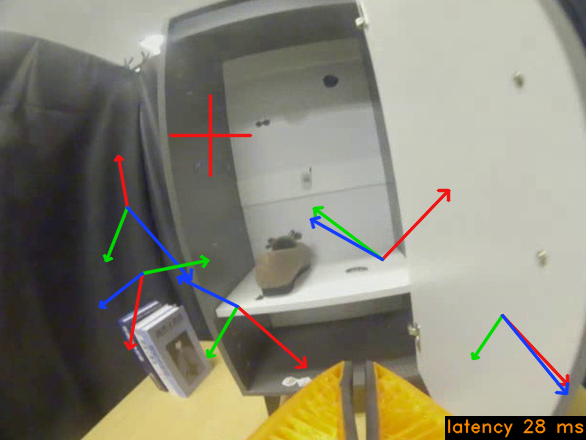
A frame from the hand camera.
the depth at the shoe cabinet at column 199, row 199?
0.548 m
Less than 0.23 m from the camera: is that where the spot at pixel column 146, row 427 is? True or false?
false
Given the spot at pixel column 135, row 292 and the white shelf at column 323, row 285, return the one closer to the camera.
the white shelf at column 323, row 285
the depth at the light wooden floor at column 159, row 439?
0.513 m
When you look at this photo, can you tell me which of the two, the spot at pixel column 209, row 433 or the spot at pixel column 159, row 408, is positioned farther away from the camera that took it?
the spot at pixel column 159, row 408
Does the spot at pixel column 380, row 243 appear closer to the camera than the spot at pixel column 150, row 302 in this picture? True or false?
true
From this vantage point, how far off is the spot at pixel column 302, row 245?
0.645 m
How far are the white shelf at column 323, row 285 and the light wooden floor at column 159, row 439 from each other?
0.599 m
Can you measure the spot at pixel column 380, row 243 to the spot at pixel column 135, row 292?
0.796 m
